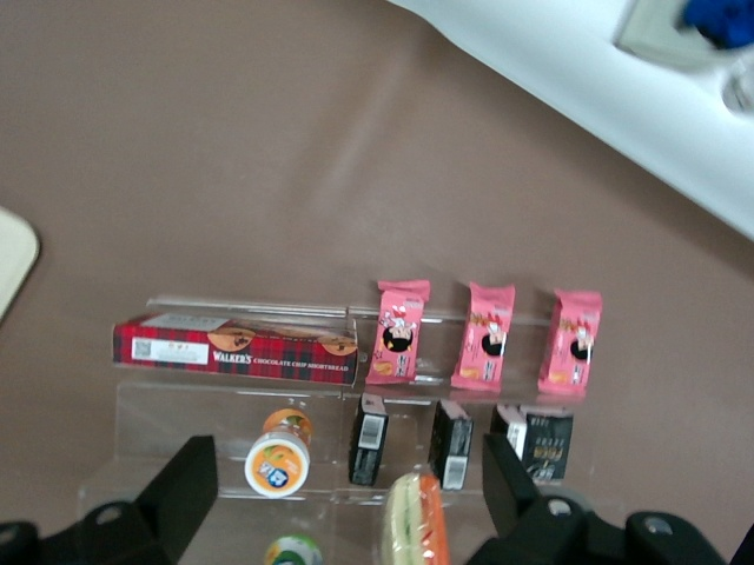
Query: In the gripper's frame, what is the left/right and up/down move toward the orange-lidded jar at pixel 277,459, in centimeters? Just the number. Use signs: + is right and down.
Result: [-8.3, 13.0]
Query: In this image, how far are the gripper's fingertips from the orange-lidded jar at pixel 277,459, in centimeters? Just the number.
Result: 27.2
